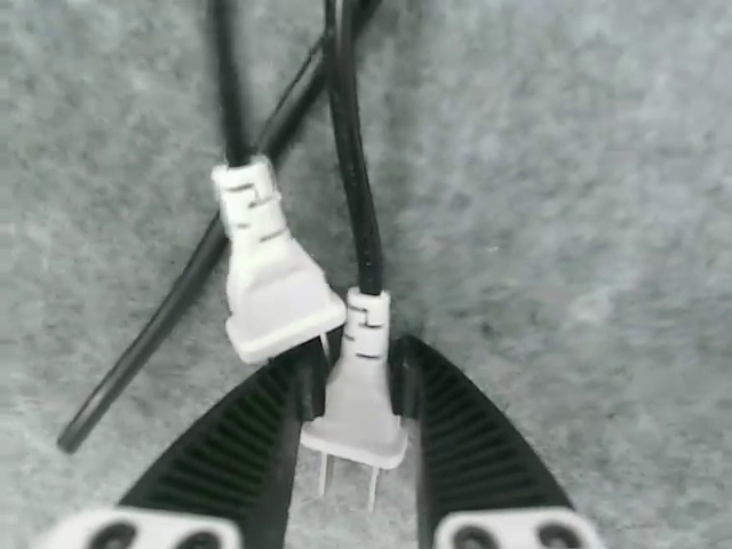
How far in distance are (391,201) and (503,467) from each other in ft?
0.207

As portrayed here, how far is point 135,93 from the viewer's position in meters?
0.121

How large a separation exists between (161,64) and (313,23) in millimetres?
37

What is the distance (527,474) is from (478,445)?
0.033ft

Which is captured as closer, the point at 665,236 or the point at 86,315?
the point at 665,236

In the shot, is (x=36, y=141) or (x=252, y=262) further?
(x=36, y=141)

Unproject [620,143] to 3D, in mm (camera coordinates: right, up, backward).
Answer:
(52, 28, -110)

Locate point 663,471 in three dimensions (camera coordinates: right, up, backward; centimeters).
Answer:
(7.9, -5.4, -14.2)

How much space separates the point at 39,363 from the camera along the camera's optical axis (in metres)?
0.160

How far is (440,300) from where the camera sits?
13.1 centimetres

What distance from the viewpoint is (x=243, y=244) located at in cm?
10.6

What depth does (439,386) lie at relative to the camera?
0.112m

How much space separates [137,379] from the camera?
158mm

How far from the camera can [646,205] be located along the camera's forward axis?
0.373 feet

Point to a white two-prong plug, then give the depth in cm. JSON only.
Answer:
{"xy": [356, 406], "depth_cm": 12.9}

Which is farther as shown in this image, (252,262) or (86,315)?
(86,315)

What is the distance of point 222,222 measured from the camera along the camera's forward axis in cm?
12.9

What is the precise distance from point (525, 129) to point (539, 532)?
3.07 inches
